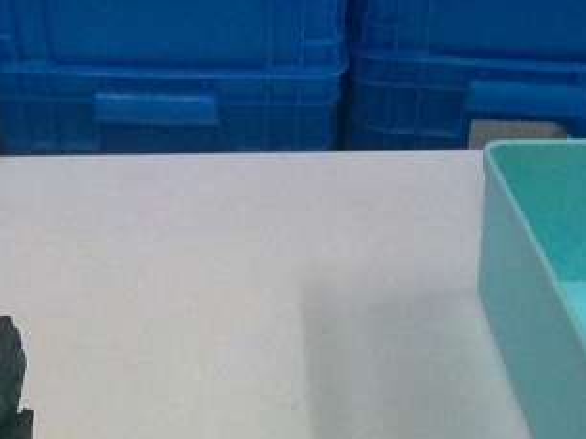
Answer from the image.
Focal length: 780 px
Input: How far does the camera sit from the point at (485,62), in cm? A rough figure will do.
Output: 67 cm
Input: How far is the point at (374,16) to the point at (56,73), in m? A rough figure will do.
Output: 0.27 m
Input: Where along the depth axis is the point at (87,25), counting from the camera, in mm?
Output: 613 mm
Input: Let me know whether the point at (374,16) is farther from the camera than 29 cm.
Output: Yes
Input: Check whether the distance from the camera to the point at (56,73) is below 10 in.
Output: No
